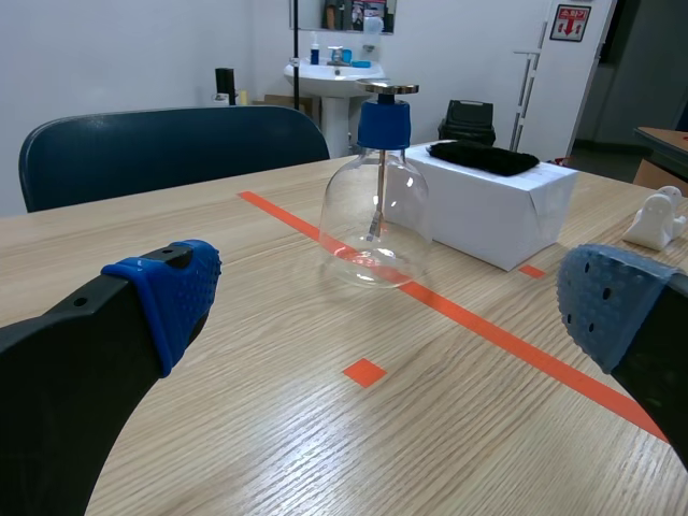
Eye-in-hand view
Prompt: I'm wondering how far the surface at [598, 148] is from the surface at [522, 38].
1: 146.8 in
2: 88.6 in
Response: 2

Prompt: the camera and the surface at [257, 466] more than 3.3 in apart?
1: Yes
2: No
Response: 1

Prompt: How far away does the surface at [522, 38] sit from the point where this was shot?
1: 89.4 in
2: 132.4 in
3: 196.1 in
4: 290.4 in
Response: 1

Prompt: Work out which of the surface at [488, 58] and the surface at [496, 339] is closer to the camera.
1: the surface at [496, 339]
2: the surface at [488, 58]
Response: 1

